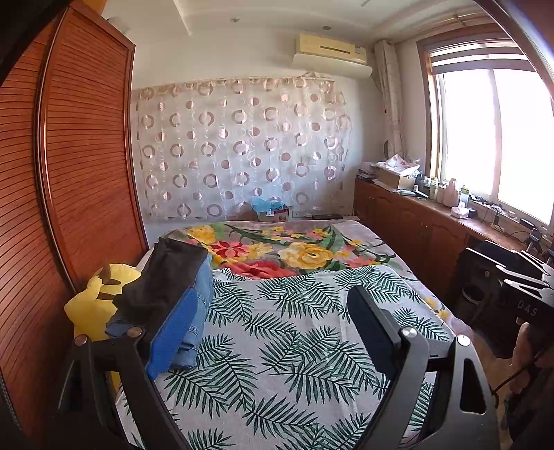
point <280, 57> depth (from camera) - 1.6 m
closest to lens, the yellow plush toy @ <93, 304> or point <363, 319> - point <363, 319>
proximity winner point <377, 106> vs the floral blanket @ <294, 249> - the floral blanket @ <294, 249>
camera proximity point <324, 218> vs point <227, 104> - point <227, 104>
d(the floral blanket @ <294, 249>, point <280, 57>) - 1.9 m
dist point <127, 152> to the yellow plush toy @ <93, 304> - 0.9 m
